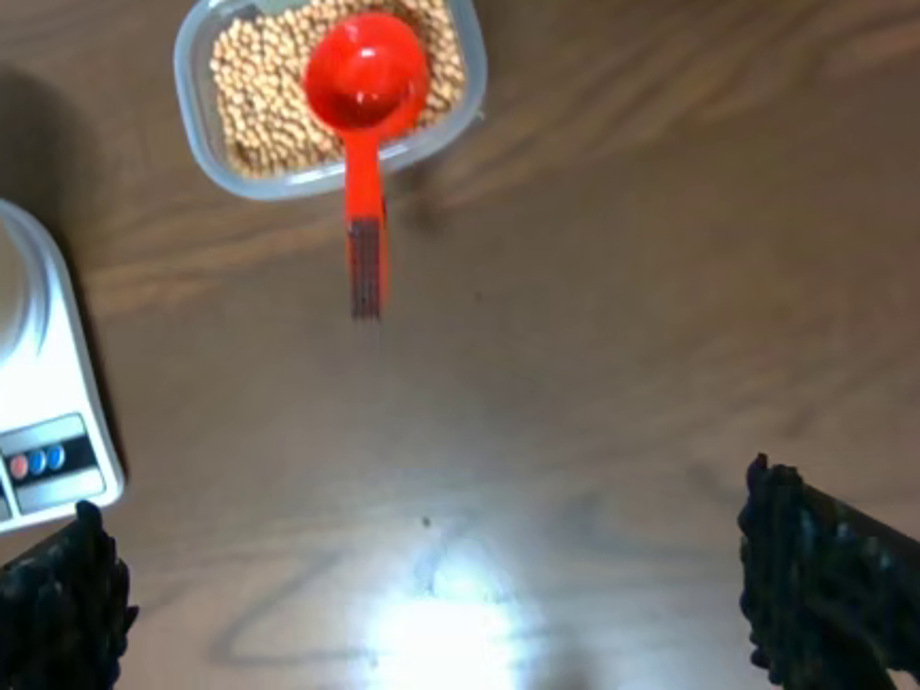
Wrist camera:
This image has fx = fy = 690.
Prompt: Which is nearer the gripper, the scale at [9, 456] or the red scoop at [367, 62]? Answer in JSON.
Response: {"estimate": "red scoop"}

